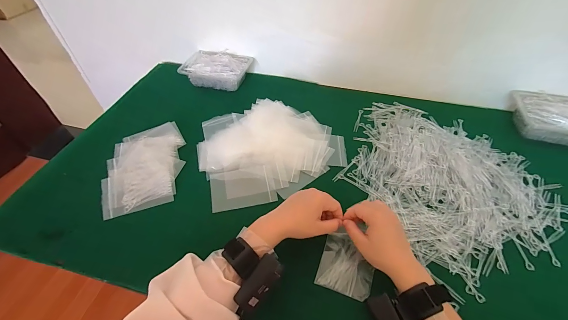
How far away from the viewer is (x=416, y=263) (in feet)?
1.199

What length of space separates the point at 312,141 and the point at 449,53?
409mm

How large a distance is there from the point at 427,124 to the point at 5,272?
163.0cm

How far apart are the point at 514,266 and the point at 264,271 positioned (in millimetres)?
395

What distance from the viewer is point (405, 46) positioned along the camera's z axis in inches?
26.63

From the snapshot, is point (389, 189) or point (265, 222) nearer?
point (265, 222)

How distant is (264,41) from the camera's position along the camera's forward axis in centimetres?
76.0

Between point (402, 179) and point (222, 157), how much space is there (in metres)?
0.358

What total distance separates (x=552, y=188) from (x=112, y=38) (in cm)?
133.5

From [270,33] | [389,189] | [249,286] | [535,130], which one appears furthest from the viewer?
[270,33]

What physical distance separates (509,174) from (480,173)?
0.063 m

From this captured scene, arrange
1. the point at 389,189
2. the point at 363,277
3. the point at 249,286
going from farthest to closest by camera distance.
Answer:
the point at 389,189 → the point at 363,277 → the point at 249,286

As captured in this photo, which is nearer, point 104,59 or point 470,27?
point 470,27

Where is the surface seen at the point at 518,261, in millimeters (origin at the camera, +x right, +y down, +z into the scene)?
(370, 160, 423)

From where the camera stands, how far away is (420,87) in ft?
2.288

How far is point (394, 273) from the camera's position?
361mm

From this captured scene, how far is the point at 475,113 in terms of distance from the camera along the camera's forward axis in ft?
2.210

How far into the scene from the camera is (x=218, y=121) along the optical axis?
2.024ft

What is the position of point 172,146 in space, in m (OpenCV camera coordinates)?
(-0.242, -0.030, 0.582)

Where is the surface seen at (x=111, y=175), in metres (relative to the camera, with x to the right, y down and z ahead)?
(-0.330, 0.030, 0.514)

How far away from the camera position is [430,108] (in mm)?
683

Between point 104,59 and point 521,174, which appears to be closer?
point 521,174

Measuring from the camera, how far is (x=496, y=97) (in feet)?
2.143
